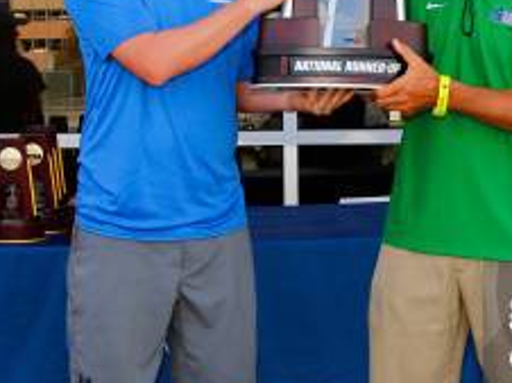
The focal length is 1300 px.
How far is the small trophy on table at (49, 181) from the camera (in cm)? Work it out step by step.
Opposite edges: (39, 126), (61, 235)
True size ≈ 32.7 cm
Size in pixels = √((61 − 39)² + (235 − 126)²) = 111 px
Depth = focal length × true size / size in pixels = 1300 × 32.7 / 111 = 383.0 cm
